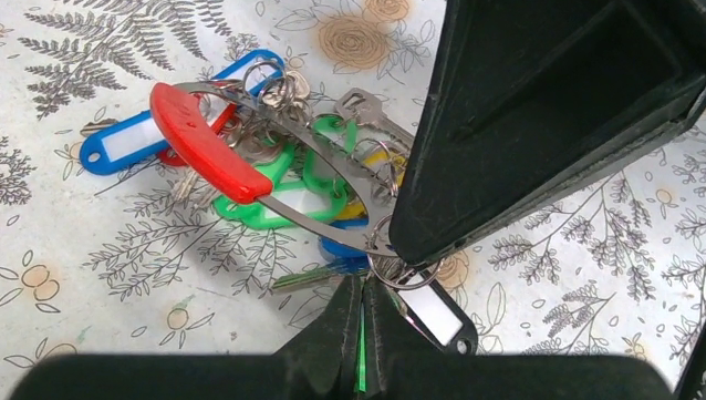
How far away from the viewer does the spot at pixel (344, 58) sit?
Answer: About 27 cm.
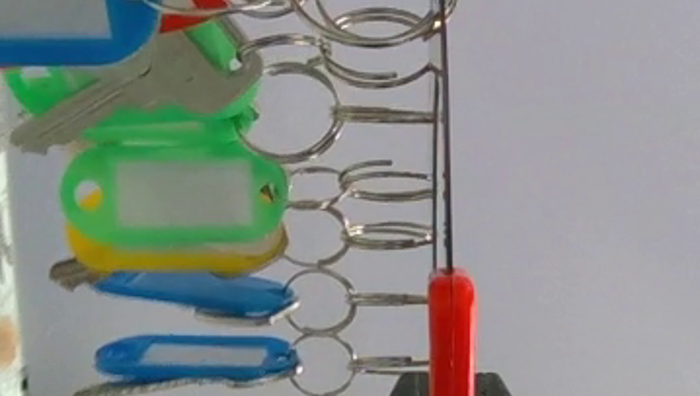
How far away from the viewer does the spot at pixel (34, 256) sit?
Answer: About 75 cm.
